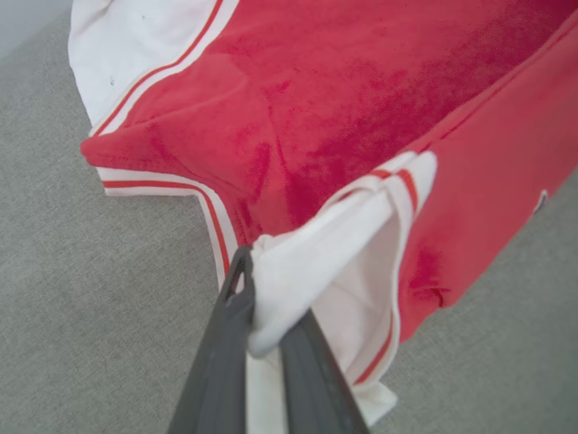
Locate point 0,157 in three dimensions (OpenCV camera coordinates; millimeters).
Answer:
(-249, -51, 229)

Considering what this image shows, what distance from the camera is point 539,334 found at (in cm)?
18.7

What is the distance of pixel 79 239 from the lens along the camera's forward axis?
8.38 inches

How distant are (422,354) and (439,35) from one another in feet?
0.670

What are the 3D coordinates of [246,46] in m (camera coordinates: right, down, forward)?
(-0.028, -0.115, 0.195)

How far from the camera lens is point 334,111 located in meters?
0.188

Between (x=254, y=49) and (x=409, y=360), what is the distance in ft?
0.724

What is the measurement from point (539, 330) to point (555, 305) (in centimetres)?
1.7

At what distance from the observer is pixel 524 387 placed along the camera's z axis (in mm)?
186

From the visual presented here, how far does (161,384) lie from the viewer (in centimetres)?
19.0

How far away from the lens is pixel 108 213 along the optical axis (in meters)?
0.213

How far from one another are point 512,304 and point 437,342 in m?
0.050

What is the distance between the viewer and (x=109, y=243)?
21.0 centimetres

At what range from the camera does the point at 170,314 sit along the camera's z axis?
0.645ft

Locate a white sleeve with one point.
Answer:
(323,241)
